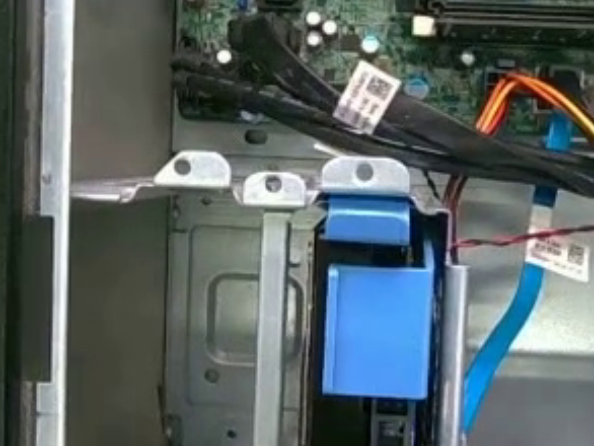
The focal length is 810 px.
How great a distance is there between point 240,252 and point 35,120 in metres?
0.169

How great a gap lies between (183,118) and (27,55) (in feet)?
0.515

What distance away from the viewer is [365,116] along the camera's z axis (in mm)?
229

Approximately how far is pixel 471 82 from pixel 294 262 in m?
0.145

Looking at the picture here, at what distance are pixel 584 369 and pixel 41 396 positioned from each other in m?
0.225

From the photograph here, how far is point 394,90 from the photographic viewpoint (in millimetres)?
222

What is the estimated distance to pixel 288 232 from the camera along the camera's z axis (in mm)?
165

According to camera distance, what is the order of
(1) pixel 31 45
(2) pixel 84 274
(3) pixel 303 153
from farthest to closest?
(3) pixel 303 153 → (2) pixel 84 274 → (1) pixel 31 45

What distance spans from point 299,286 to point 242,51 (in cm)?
11.7

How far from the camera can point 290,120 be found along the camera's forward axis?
24.9 cm

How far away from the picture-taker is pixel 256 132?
31.0 centimetres

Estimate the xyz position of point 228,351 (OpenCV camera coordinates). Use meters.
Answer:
(-0.027, 0.050, 0.321)

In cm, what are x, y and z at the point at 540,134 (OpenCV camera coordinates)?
(8.5, -3.1, 27.4)

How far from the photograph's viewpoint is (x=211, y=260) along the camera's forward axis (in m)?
0.319

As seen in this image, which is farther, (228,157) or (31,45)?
(228,157)

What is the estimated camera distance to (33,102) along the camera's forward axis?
6.00 inches

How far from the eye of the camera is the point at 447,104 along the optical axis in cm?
28.9

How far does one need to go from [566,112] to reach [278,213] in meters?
0.127

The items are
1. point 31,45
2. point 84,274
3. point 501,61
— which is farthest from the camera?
point 501,61

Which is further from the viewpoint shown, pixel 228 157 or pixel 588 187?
pixel 228 157

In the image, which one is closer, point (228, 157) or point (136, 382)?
point (136, 382)

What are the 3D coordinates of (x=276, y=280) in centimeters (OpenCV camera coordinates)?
(-0.4, 1.2, 16.5)

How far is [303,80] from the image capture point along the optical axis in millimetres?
239
